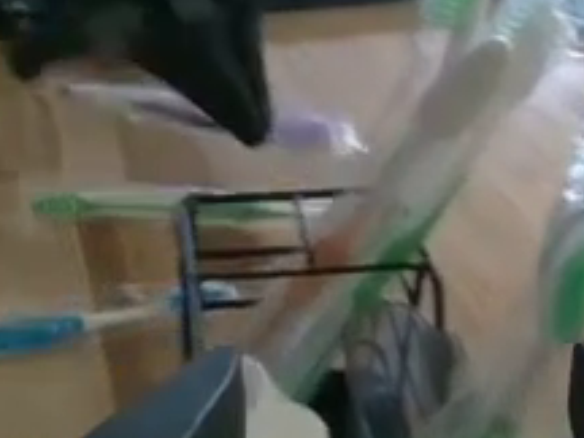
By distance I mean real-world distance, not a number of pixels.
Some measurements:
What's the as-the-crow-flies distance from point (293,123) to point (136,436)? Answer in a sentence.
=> The distance from point (293,123) to point (136,436) is 441 millimetres.
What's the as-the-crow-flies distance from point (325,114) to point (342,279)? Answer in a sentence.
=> The distance from point (325,114) to point (342,279) is 282 millimetres.
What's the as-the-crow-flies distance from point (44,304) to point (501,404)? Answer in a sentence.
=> The distance from point (44,304) to point (501,404) is 253 millimetres.
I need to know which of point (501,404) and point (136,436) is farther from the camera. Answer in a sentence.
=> Given point (501,404) and point (136,436), the farther one from the lens is point (501,404).
